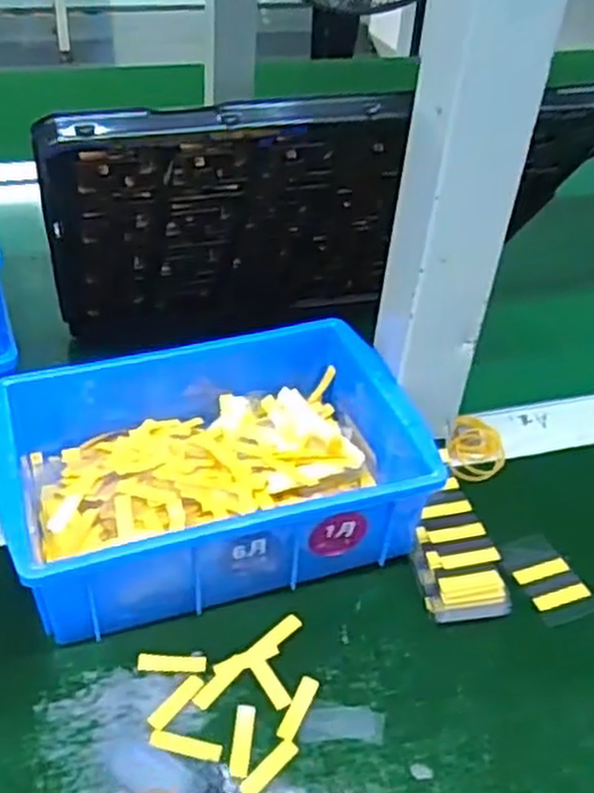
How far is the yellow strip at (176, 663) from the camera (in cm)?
35.5
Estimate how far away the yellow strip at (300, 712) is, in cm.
34.0
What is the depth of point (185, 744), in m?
0.323
